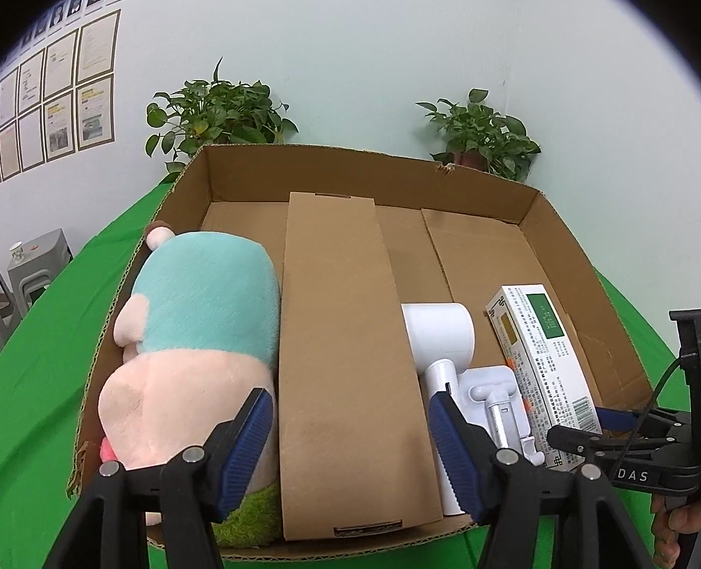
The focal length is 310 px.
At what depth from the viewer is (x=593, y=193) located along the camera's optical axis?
0.670m

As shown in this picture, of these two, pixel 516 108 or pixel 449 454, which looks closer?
pixel 449 454

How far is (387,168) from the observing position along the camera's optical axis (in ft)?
1.155

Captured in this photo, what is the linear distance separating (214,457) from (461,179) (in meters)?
0.397

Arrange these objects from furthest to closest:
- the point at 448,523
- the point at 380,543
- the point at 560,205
the point at 560,205
the point at 448,523
the point at 380,543

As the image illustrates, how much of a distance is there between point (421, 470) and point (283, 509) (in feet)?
0.235

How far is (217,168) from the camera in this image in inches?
12.63

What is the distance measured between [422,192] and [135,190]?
1.337m

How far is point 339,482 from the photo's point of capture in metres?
0.123

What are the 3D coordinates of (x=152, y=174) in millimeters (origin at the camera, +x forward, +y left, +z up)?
(1091, 866, 506)

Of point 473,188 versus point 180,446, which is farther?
point 473,188

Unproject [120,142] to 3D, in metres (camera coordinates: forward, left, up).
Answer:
(0.970, 1.010, 0.665)

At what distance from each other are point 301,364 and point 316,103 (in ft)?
3.796

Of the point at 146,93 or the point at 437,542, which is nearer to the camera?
the point at 437,542

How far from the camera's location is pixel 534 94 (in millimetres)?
853

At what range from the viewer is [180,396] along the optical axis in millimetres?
114

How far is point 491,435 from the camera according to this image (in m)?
0.198

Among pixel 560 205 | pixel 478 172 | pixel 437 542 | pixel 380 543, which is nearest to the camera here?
pixel 380 543

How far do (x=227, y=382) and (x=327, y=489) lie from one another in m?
0.069

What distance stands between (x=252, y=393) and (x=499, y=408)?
193 millimetres

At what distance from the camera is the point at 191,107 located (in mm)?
797

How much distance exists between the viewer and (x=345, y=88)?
1.014 m

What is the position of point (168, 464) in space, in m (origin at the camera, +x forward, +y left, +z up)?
(0.063, 0.051, -0.048)
